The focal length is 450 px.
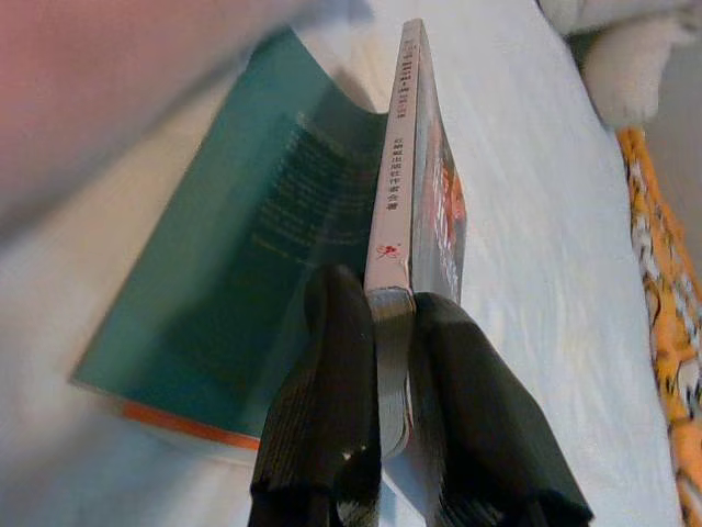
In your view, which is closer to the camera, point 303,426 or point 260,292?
point 303,426

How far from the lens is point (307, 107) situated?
207mm

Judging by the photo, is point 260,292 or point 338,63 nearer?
point 260,292

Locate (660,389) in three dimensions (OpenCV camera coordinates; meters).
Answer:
(0.385, 0.156, 0.559)

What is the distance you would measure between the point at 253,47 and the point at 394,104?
0.07 metres

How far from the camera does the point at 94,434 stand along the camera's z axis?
0.368 feet

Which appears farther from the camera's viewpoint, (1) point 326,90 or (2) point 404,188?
(1) point 326,90

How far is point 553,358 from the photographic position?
1.113 feet

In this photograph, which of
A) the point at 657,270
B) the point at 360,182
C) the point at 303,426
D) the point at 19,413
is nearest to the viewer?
the point at 303,426

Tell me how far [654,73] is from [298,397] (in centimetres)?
105.5

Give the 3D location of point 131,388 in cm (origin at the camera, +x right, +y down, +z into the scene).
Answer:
(-6.1, 3.3, 12.1)

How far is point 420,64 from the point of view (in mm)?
188

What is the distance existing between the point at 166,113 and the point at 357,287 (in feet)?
0.34

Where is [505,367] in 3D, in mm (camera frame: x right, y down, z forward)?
(25, 17, 73)

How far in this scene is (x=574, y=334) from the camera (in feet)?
1.28

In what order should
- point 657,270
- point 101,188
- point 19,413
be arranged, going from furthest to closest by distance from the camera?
point 657,270 → point 101,188 → point 19,413

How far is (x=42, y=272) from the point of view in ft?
0.37

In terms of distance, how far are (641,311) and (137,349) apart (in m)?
0.66

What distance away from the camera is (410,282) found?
0.10m

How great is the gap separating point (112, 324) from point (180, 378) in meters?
0.02

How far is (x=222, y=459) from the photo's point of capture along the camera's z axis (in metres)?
0.13

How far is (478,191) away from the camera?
1.078ft

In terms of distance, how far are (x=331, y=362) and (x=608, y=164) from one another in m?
0.84
